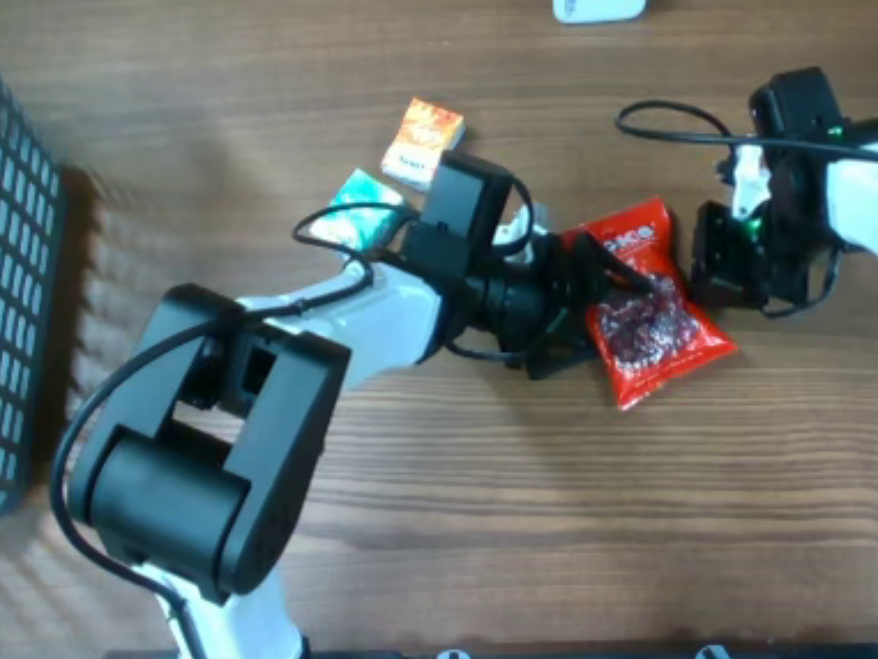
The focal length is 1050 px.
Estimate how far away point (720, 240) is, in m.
0.835
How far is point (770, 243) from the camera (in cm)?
79.6
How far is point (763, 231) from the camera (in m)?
0.800
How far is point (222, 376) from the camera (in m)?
0.530
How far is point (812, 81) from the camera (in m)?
0.765
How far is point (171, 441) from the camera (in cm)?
49.2
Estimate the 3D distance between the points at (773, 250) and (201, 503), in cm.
47.7
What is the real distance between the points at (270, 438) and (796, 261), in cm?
45.8
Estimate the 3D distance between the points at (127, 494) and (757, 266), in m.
0.504
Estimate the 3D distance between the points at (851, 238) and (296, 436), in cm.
37.3
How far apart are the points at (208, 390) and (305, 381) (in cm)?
7.5
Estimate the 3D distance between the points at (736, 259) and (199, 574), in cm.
48.8
